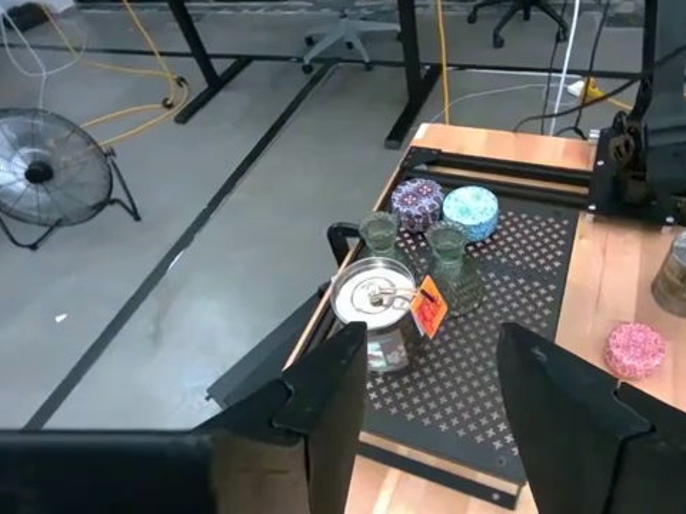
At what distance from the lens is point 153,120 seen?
9.559 ft

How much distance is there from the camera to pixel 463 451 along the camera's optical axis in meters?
0.383

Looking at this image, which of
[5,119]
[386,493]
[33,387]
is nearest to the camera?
[386,493]

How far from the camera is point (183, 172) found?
249.0 centimetres

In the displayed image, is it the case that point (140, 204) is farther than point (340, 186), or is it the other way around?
point (140, 204)

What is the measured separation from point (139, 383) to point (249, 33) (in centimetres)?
277.7

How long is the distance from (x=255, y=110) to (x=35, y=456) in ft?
9.543

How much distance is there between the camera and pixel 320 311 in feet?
2.181

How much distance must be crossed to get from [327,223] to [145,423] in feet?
3.310

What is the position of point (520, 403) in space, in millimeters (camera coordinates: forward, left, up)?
(88, -35, -29)

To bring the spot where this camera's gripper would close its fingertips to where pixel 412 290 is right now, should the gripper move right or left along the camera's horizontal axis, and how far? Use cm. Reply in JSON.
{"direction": "right", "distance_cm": 3.9}

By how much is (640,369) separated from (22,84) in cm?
432.2

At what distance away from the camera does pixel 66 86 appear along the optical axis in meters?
3.453

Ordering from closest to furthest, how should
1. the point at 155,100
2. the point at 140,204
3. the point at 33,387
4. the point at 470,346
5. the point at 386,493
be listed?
the point at 470,346 → the point at 386,493 → the point at 33,387 → the point at 140,204 → the point at 155,100

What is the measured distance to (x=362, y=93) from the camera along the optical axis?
8.727 ft

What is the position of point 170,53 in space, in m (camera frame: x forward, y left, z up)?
(3.486, 1.235, 1.477)

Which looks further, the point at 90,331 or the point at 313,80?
the point at 313,80

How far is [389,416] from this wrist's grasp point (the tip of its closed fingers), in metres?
0.337

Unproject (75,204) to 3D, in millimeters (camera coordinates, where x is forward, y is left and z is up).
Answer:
(2168, 1180, 231)

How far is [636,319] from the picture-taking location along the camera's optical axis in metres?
0.561

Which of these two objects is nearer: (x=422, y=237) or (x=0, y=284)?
(x=422, y=237)

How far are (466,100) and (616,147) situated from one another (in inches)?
77.71

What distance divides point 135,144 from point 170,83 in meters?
0.678

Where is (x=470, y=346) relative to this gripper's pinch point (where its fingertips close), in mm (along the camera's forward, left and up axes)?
(339, -106, -68)

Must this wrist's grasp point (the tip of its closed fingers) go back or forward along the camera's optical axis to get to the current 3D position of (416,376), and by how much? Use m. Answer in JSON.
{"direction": "forward", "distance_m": 0.333}

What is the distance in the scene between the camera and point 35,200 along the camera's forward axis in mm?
2112

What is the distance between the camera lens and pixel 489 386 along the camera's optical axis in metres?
0.416
